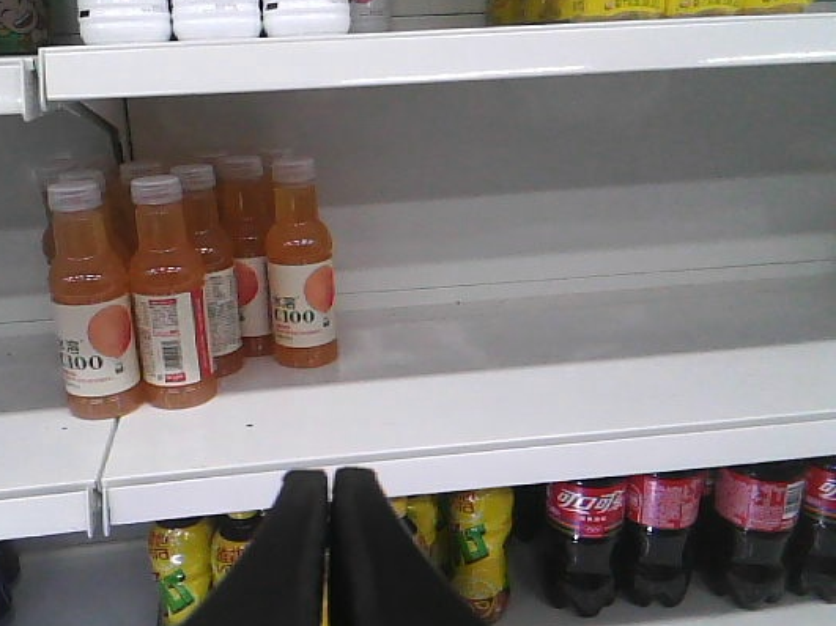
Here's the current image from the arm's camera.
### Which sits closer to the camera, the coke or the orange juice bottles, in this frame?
the orange juice bottles

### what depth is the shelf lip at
about 60.1 centimeters

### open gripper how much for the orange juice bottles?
about 5.9 centimeters

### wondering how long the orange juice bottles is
about 19.9 centimeters

